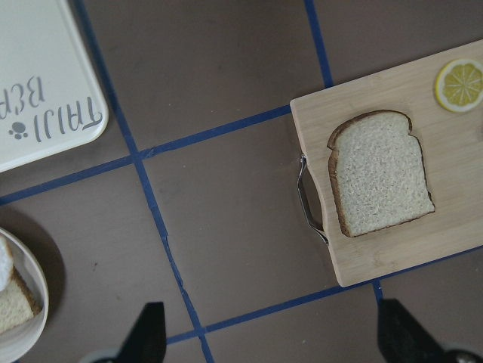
Along the gripper's pointing direction, would the plate @ (x=17, y=340) lie beyond a 100 mm advance? Write 1 for yes and 0 for no. Answer: 1
what in-plane offset gets the end effector aligned with the plate @ (x=17, y=340) in the wrist cam view
Report lengths in mm. Answer: left 293 mm / down 170 mm
